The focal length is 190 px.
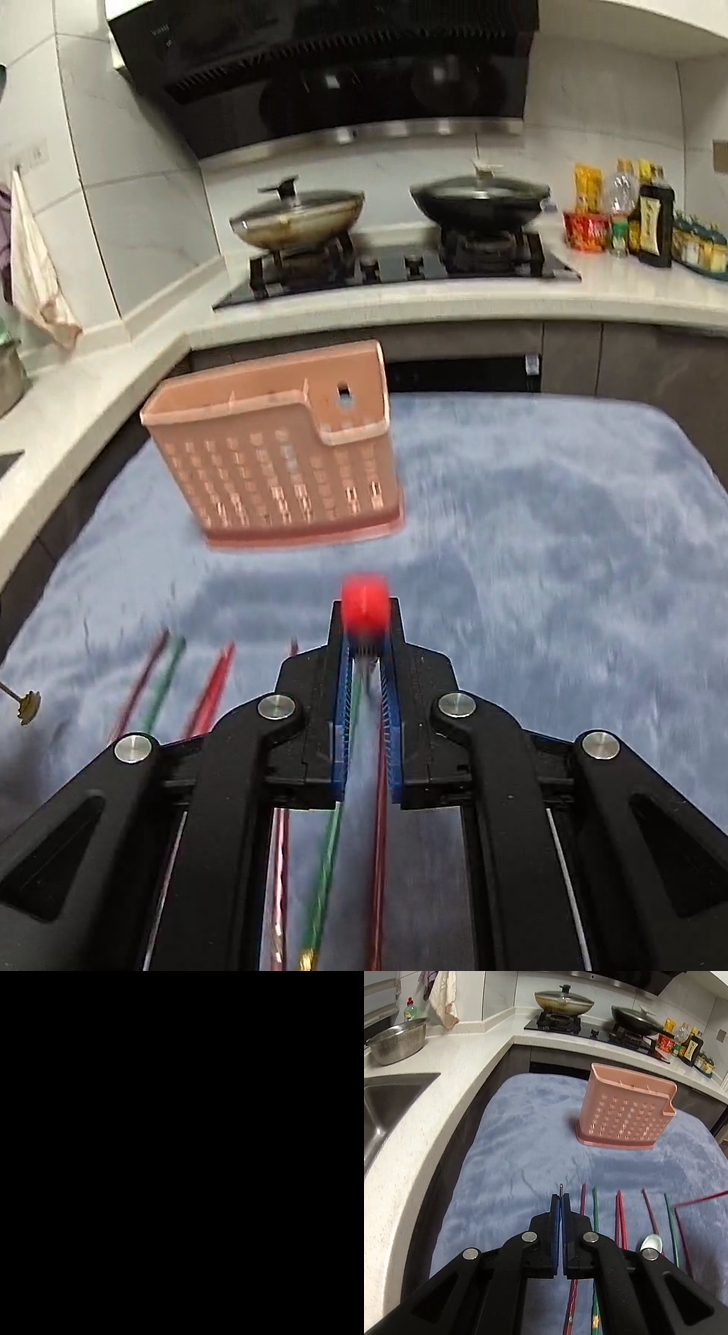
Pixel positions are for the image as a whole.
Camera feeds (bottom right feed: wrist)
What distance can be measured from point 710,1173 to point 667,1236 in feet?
0.803

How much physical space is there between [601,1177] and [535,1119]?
18.4cm

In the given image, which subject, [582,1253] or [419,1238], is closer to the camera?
[582,1253]

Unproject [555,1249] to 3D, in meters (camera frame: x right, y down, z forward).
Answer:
(0.004, 0.044, 0.078)

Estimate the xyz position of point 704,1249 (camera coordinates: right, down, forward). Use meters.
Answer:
(0.287, 0.182, 0.226)

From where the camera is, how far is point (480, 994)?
0.529 metres

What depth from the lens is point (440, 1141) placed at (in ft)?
0.957

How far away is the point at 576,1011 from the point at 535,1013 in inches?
16.98

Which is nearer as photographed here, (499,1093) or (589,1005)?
(499,1093)

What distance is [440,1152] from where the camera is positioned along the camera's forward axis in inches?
11.70

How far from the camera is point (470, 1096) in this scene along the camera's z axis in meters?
0.396

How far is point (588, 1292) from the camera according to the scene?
0.644 ft

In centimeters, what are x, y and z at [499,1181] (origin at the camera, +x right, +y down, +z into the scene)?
(-7.4, 4.6, 29.8)

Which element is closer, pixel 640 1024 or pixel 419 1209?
pixel 419 1209

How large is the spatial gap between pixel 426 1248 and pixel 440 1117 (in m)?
0.227

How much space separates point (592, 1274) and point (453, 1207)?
26.1cm

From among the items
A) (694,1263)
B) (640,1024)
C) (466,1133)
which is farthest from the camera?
(640,1024)

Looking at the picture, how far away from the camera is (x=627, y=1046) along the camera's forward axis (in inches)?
30.86

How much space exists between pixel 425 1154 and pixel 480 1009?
0.674m

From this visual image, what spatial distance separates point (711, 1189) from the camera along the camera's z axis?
312 mm

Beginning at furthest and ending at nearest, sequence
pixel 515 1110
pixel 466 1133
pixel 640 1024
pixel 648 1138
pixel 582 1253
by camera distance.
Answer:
pixel 640 1024 → pixel 466 1133 → pixel 515 1110 → pixel 648 1138 → pixel 582 1253

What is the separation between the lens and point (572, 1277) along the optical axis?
0.067 m

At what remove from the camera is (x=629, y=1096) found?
0.280m
